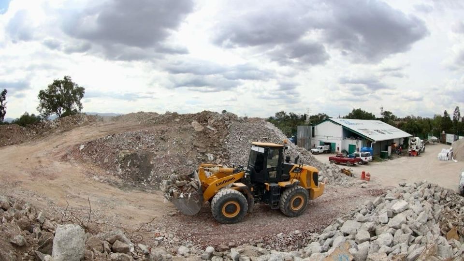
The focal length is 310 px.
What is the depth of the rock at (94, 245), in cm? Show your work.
Endpoints: (85, 243), (102, 243)
Real size ≈ 29.6 cm
Size in pixels = 102 - 85 = 17 px
Depth = focal length * real size / size in pixels = 310 * 29.6 / 17 = 539.8 cm
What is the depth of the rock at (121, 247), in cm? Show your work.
Endpoints: (111, 246), (130, 248)
Real size ≈ 35.2 cm
Size in pixels = sqrt((130 - 111)^2 + (248 - 246)^2) = 19 px
Depth = focal length * real size / size in pixels = 310 * 35.2 / 19 = 574.3 cm
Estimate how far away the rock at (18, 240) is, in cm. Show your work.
Endpoints: (9, 241), (26, 241)
Real size ≈ 25.1 cm
Size in pixels = 26 - 9 = 17 px
Depth = focal length * real size / size in pixels = 310 * 25.1 / 17 = 457.7 cm
